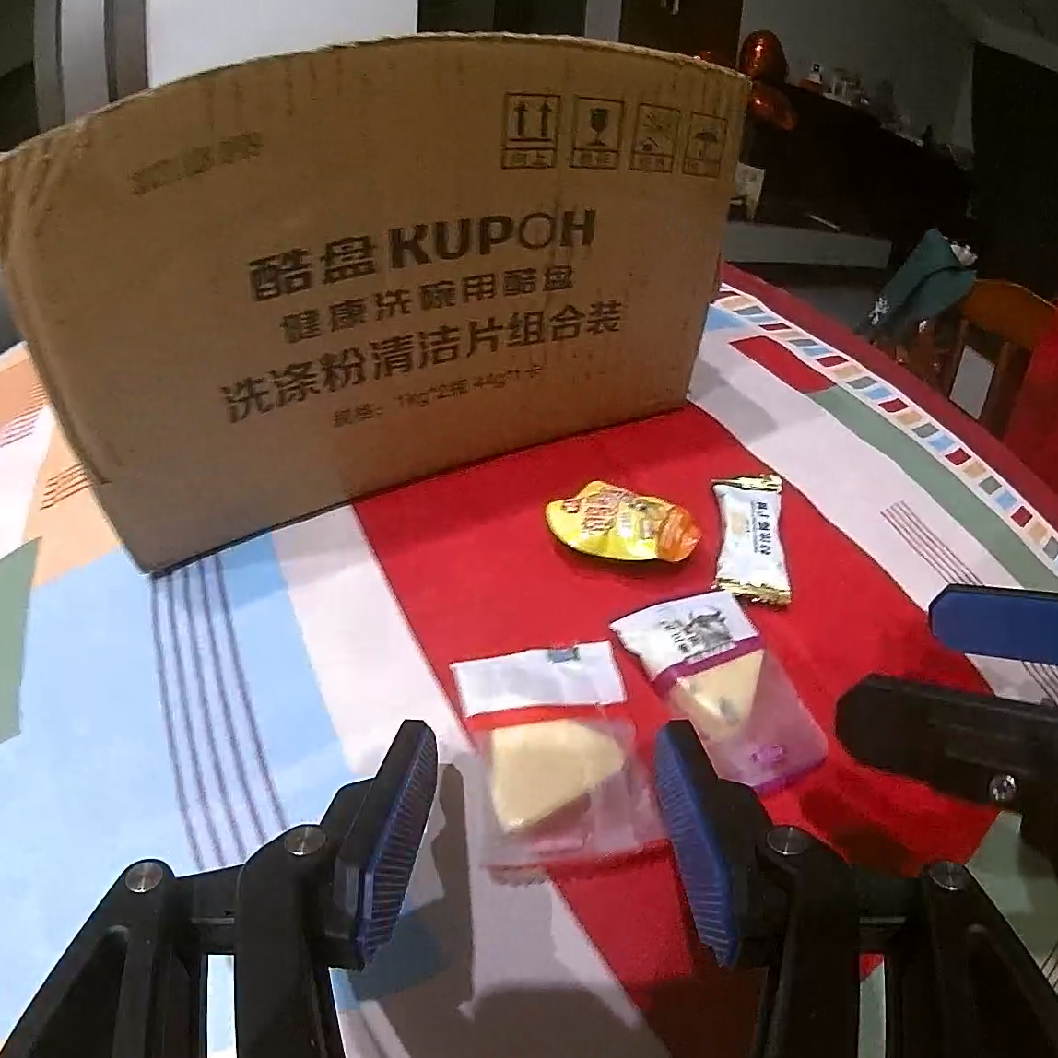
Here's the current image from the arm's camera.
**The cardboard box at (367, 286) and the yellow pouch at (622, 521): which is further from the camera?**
the yellow pouch

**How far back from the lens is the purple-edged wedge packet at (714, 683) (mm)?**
138mm

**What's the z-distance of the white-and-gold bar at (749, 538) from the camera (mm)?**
175mm

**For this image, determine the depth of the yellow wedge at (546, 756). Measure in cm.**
13.0cm

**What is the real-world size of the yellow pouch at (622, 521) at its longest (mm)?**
47mm

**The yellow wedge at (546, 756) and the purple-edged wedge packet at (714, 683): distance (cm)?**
4.6cm

